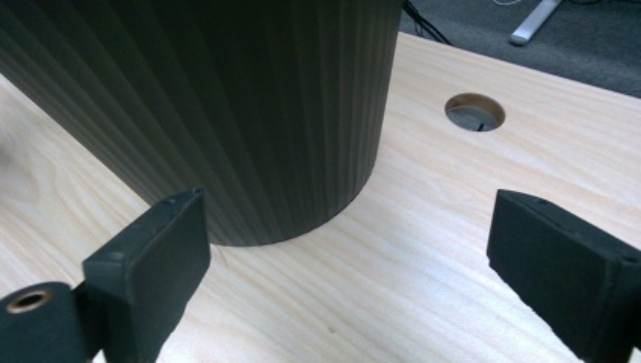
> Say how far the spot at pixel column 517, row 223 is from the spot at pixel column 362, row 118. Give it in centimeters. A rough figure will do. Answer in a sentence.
The straight-line distance between the spot at pixel column 517, row 223 and the spot at pixel column 362, row 118 is 11 centimeters.
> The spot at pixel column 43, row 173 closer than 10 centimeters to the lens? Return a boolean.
false
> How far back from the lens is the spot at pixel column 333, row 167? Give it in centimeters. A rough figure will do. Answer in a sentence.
The z-distance from the camera to the spot at pixel column 333, row 167 is 19 centimeters.
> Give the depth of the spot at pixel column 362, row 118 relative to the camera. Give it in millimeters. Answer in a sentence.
Measured from the camera, the spot at pixel column 362, row 118 is 175 millimeters away.
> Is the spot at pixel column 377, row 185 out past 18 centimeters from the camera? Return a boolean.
true
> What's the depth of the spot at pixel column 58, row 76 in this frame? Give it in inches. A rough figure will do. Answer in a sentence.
The spot at pixel column 58, row 76 sits 4 inches from the camera.
